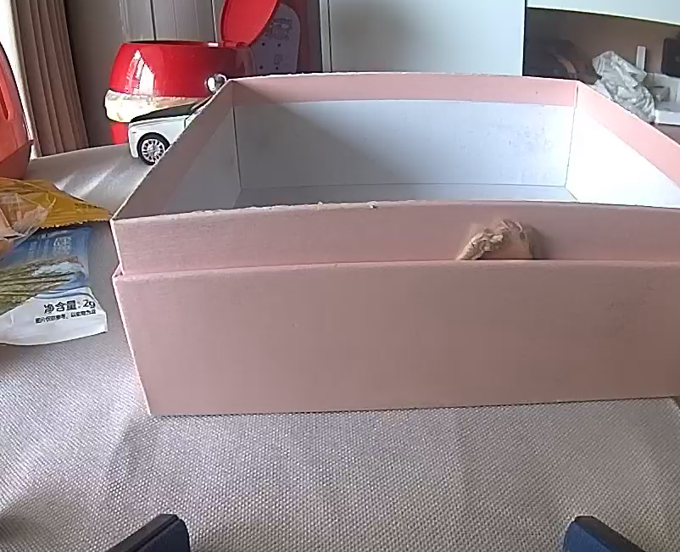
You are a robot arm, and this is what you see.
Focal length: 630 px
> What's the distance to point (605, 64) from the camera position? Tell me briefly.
Roughly 1540 millimetres.
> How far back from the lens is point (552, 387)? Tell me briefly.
Somewhere near 187 millimetres.
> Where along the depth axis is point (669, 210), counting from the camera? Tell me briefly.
It's about 162 millimetres away.
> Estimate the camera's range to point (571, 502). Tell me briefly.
Depth: 154 millimetres.
